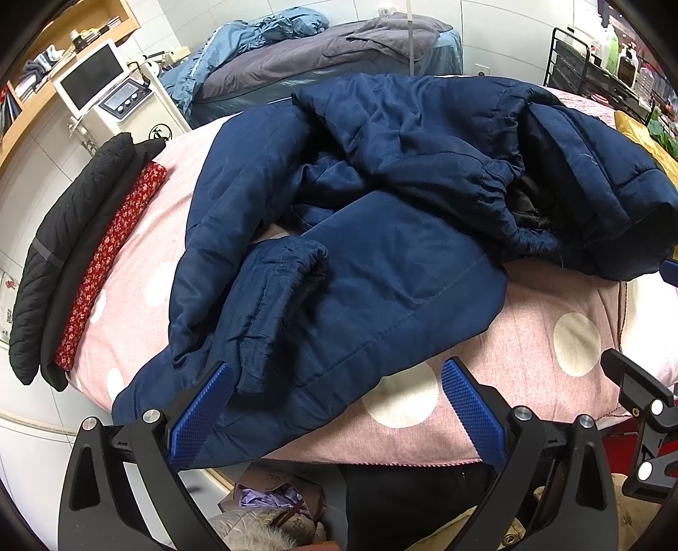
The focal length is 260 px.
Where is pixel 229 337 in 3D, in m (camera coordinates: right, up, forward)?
(-0.066, -0.032, 0.147)

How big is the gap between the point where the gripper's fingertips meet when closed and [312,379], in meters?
0.046

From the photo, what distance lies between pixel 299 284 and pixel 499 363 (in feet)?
0.573

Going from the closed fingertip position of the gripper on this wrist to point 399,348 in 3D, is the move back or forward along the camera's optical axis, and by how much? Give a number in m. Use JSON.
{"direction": "forward", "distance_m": 0.029}

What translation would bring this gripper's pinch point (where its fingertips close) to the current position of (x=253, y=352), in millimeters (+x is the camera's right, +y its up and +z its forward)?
(-49, -4, 11)

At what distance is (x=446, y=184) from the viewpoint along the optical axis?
0.506 feet

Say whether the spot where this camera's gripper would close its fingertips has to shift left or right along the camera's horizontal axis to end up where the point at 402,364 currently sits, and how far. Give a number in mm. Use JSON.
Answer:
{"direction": "right", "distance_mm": 42}

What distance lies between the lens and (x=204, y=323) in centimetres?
17.4

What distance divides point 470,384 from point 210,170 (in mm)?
352

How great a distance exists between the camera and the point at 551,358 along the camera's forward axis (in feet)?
0.560

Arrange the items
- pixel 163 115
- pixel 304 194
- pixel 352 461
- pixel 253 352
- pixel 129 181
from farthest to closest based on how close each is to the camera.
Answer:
1. pixel 163 115
2. pixel 129 181
3. pixel 304 194
4. pixel 352 461
5. pixel 253 352

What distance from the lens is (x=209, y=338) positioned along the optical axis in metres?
0.170

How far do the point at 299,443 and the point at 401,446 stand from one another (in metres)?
0.092

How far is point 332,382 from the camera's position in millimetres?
163

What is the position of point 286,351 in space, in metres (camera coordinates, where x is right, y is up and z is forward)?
(-0.034, -0.044, 0.168)

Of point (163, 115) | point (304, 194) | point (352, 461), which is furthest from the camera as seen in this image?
point (163, 115)

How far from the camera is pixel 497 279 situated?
0.169 m

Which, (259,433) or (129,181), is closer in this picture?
(259,433)

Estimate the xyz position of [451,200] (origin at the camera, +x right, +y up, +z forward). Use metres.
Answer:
(0.076, 0.057, 0.159)

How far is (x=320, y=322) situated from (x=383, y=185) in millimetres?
120

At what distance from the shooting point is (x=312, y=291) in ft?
0.590

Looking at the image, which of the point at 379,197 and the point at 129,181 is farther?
the point at 129,181

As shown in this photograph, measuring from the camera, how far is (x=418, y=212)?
180 millimetres

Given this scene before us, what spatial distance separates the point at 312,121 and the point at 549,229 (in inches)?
10.79

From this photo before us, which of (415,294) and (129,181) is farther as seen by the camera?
(129,181)

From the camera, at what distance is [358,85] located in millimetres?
246

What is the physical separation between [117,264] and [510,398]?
25.16 inches
